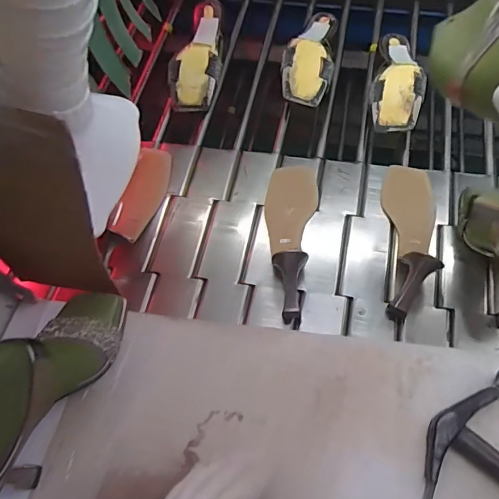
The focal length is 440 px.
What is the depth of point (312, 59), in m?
0.680
